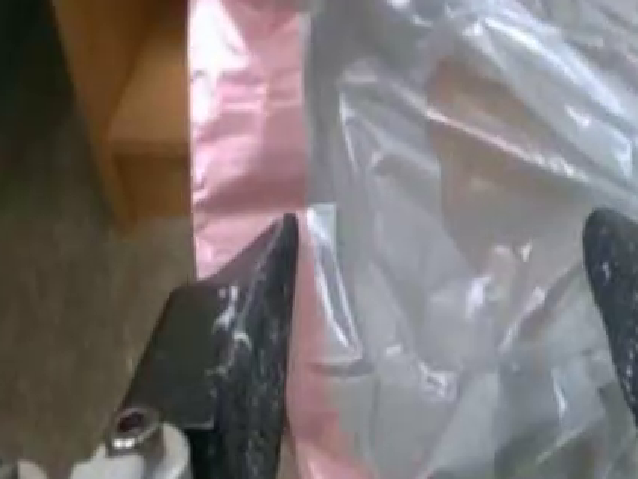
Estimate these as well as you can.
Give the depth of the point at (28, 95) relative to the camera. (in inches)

~25.0 in

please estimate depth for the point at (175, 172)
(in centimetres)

~54.0 cm

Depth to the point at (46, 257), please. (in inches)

~21.6 in

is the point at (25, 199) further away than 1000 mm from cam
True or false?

False

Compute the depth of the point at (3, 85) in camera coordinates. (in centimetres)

~64.1 cm

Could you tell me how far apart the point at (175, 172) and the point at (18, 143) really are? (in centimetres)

~15.3 cm

